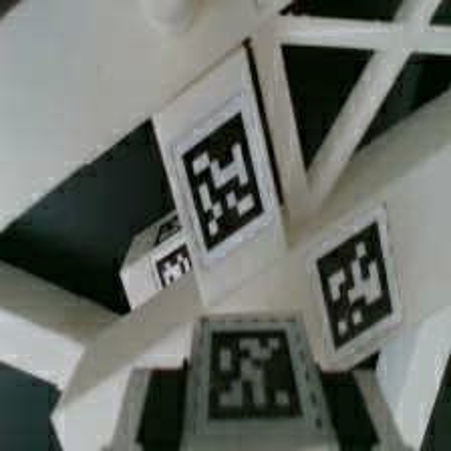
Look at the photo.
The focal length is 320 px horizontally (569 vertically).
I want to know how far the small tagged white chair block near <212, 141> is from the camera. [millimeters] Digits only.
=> 96
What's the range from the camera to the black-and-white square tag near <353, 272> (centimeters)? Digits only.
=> 10.2
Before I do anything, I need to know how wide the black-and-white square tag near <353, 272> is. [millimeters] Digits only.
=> 25
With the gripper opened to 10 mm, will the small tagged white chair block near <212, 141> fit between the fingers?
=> Nope.
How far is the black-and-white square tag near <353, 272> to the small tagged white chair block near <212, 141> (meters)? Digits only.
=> 0.050
